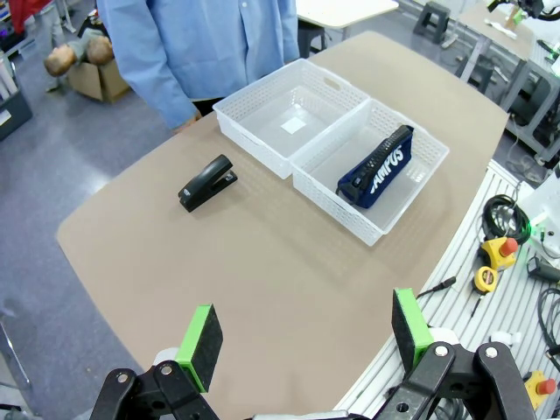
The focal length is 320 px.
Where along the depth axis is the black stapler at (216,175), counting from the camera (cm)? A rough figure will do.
56 cm
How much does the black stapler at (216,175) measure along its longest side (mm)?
115 mm
